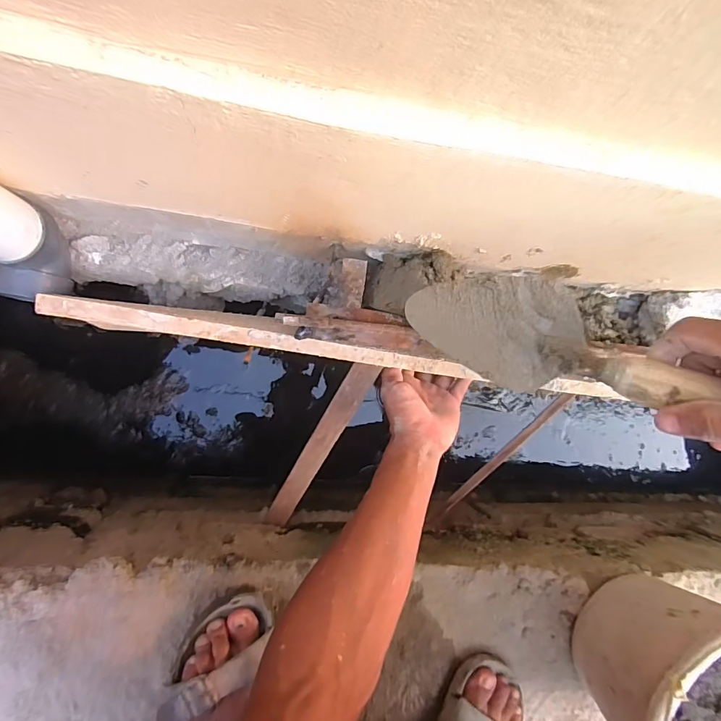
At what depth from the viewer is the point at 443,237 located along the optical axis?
0.377m

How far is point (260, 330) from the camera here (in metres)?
0.413

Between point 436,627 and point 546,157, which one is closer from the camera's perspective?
point 546,157

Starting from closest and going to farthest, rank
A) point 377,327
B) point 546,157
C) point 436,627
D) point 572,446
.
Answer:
point 546,157, point 377,327, point 436,627, point 572,446

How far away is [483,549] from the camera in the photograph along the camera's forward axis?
573 mm

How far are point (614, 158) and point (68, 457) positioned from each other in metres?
0.855

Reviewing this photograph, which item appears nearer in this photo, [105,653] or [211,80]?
[211,80]

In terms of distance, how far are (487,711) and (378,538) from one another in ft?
1.020

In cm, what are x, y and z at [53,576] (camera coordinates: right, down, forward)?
(-30.9, 21.8, 43.1)

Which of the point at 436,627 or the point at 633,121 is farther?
the point at 436,627

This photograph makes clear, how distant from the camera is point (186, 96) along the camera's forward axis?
0.703 ft

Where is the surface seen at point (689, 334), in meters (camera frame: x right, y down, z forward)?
(0.201, -0.016, 0.261)

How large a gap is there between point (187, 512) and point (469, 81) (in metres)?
0.623

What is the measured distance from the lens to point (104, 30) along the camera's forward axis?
0.194m

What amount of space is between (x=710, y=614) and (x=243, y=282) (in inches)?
23.45

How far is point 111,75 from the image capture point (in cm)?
20.5

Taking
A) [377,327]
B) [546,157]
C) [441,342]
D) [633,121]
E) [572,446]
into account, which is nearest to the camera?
[633,121]

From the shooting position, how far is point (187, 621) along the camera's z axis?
448 millimetres

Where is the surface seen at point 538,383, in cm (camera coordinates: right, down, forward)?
(14.3, 1.8, 34.4)

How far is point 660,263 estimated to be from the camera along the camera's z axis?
1.293 ft

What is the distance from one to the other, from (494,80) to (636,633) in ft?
1.716

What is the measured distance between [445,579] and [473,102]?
19.38 inches

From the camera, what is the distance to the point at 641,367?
0.273m
